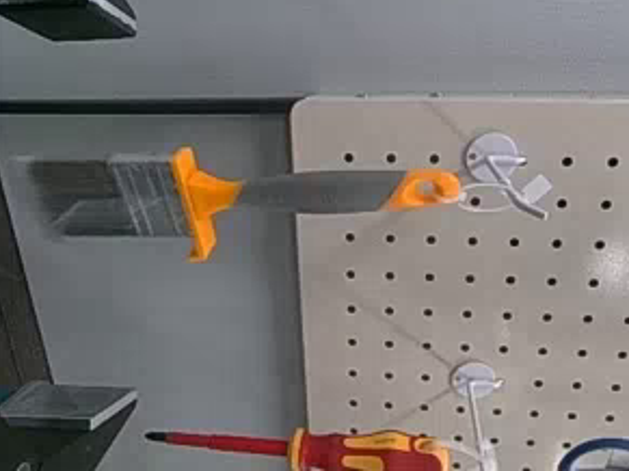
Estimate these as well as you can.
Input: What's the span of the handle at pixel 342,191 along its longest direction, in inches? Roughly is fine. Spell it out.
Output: Four inches.
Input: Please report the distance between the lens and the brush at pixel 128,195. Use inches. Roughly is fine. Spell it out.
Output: Nine inches.
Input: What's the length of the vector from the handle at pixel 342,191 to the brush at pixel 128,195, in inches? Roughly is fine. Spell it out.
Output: Four inches.
